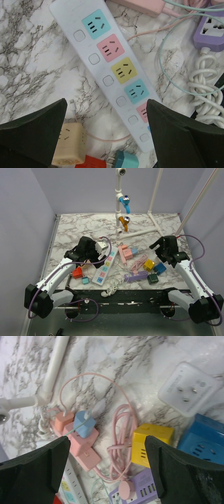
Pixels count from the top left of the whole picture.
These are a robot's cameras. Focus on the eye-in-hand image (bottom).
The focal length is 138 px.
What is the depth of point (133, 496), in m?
0.278
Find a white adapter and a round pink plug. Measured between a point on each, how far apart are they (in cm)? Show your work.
White adapter: at (189, 388), depth ≈ 17.2 cm
Round pink plug: at (127, 488), depth ≈ 27.8 cm
Offset across the image ≈ 19.0 cm
Depth offset = 27.8 − 17.2 = 10.6 cm
Total distance = √(offset across the image² + depth offset²) = √(19.0² + 10.6²) = 21.8 cm
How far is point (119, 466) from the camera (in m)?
0.295
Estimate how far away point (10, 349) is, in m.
0.462
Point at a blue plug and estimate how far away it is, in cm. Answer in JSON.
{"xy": [85, 424], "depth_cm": 27.8}
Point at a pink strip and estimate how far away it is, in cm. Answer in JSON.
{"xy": [82, 444], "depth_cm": 29.5}
